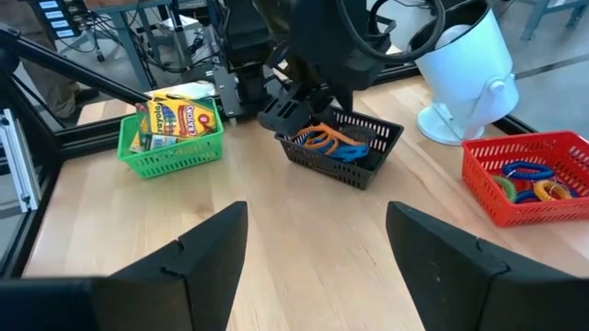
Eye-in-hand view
**Question:** How much do the fingers need to go left or right to get in line with the red basket @ (525,161)?
(A) right 31 cm
(B) left 31 cm
**Answer:** (A) right 31 cm

**Question:** How far from the camera would you say the red basket @ (525,161) is?
(A) 41 cm
(B) 59 cm
**Answer:** (A) 41 cm

